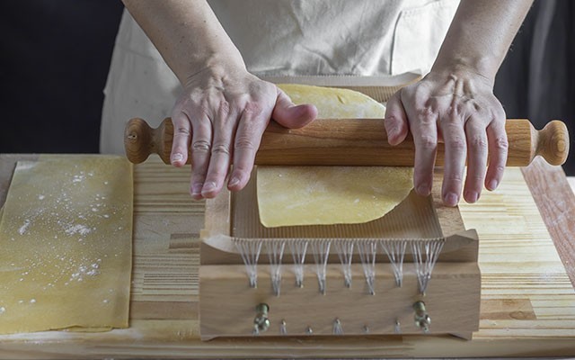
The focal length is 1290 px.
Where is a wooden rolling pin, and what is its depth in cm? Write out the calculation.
Position in the image: (350, 143)
Opposite edges: (124, 143), (566, 147)
Size in the image = sqrt((566 - 124)^2 + (147 - 143)^2) = 442 px
True size: about 42.0 cm
Depth = focal length * true size / size in the image = 1290 * 42.0 / 442 = 122.6 cm
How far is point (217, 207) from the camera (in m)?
1.18
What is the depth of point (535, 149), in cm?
123.4
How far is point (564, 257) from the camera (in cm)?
127.1
